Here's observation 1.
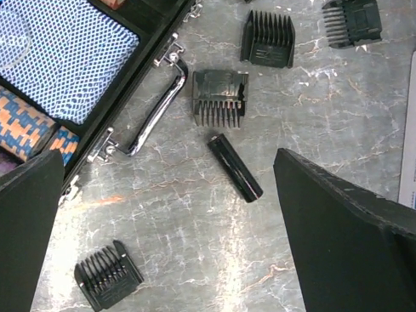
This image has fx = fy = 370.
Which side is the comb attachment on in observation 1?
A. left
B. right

B

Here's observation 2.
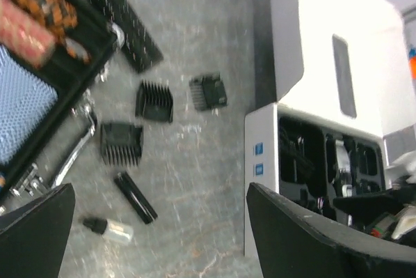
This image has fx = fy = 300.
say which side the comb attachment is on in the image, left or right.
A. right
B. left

B

